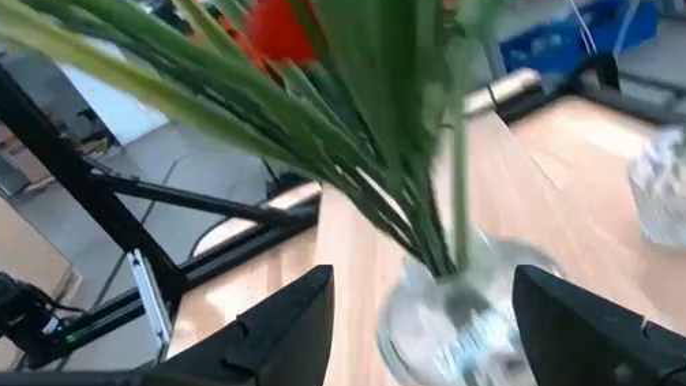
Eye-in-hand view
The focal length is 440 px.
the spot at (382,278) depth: 13 inches
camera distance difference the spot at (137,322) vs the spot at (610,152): 10 inches
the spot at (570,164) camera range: 22 inches
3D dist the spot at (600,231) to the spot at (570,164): 6 inches
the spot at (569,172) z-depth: 22 inches
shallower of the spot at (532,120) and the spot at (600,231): The spot at (600,231)
